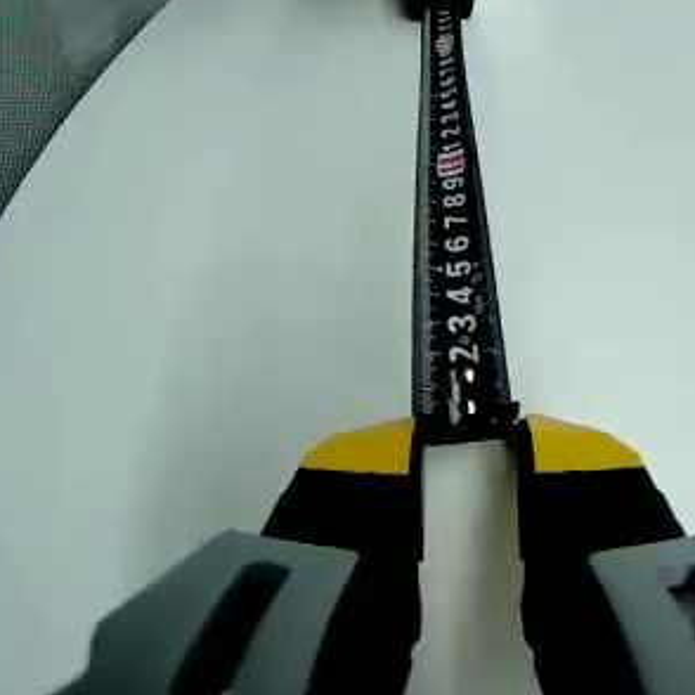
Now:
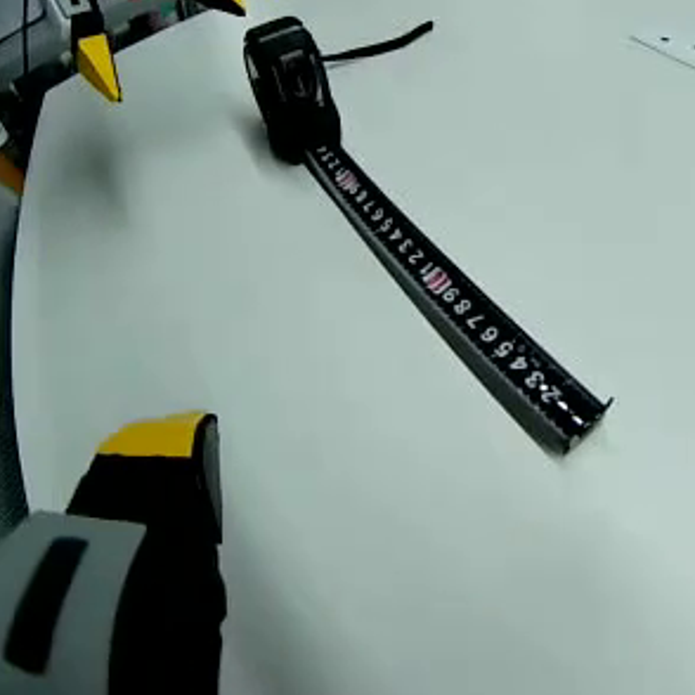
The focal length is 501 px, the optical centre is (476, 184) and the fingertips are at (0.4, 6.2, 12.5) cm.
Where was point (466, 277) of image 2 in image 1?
[479, 169]
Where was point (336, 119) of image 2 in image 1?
out of view
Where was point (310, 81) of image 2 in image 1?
out of view
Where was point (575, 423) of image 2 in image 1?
[463, 407]
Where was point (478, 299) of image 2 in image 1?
[475, 200]
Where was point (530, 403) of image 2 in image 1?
[429, 349]
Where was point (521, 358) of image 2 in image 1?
[468, 289]
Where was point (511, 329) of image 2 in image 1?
[482, 251]
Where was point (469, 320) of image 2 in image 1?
[448, 218]
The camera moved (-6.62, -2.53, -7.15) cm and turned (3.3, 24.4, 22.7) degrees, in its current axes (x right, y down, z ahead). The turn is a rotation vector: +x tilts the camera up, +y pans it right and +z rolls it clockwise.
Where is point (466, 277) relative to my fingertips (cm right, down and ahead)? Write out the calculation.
Match in image 1: (479, 169)
Lens distortion: small
Corrected for the turn = (479, 169) rotated by (-3.3, -24.4, -22.7) degrees = (258, 243)
Shift in x = 258 − 466 = -208 px
Pixels from centre = 258 − 476 = -218 px
Depth = (focal length × move right − pixels from centre × move ahead) / shift = (501 × (-6.62) − (-218) × (-7.15)) / (-208) = (-3316.62 − 1558.7) / (-208) = -4875.32 / (-208) = 23.4 cm
Right of the camera = (x − centre x) × depth / focal length = (466 − 476) × 23.4 / 501 = -0.5 cm
Down from the camera = (y − centre y) × depth / focal length = (277 − 184) × 23.4 / 501 = 4.3 cm
Offset = (right, down, depth) − fingertips = (-0.5, 4.3, 23.4) − (0.4, 6.2, 12.5) = (-0.9, -1.9, 10.9) cm
Would closing now pinch that exact spot? no
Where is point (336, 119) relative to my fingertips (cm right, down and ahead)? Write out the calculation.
Match in image 1: out of view, so can't triangulate
Estimated depth ≈ 32.3 cm
Right of the camera ≈ -9.3 cm
Down from the camera ≈ -4.4 cm
Offset = (right, down, depth) − fingertips = (-9.3, -4.4, 32.3) − (0.4, 6.2, 12.5) = (-9.7, -10.6, 19.8) cm
Would closing now pinch that exact spot? no
